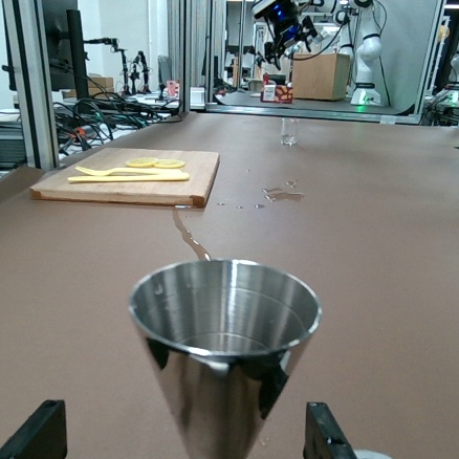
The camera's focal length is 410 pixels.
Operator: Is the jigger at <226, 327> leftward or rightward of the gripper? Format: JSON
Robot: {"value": "right"}
